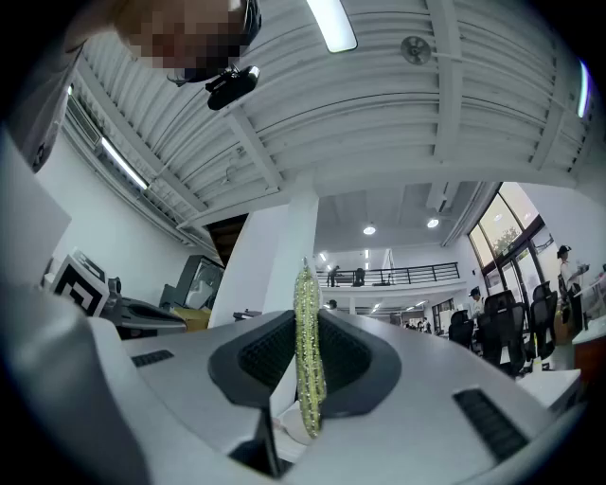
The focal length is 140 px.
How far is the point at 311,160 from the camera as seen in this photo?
4.868 feet

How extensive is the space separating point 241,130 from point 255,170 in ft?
1.89

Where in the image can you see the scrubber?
(308, 361)

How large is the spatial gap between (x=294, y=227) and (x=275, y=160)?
0.94m

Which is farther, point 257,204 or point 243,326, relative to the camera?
point 257,204

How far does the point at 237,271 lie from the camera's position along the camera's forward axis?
1.52 m

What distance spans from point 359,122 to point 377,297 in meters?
6.10

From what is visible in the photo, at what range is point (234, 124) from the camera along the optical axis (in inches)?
40.79

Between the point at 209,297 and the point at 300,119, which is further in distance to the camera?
the point at 209,297

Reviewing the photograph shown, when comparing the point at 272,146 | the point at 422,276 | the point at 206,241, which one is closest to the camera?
the point at 272,146

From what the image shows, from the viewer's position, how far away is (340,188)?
148.2 centimetres

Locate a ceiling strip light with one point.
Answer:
[331,24]

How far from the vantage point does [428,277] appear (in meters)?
4.67

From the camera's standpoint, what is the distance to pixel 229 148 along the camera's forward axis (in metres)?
1.40

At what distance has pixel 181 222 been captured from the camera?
2578mm

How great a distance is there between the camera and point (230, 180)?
1.80 m

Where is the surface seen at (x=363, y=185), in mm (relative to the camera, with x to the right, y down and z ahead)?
(595, -582, 1393)

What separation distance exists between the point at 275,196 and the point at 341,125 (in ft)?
3.50

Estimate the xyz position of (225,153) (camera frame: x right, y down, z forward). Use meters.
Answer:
(-0.982, -1.058, 1.459)
